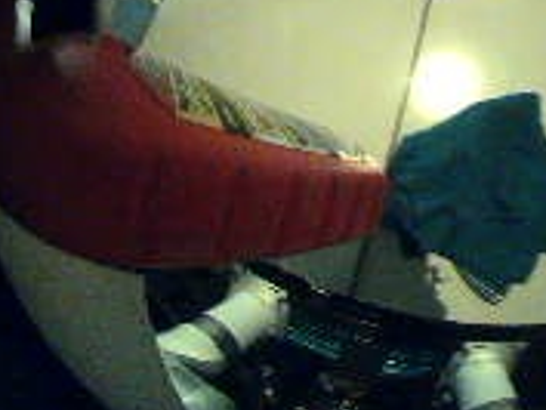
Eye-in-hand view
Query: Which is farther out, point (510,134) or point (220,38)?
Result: Point (220,38)
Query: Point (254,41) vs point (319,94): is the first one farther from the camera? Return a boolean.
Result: True
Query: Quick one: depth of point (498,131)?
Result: 180 millimetres
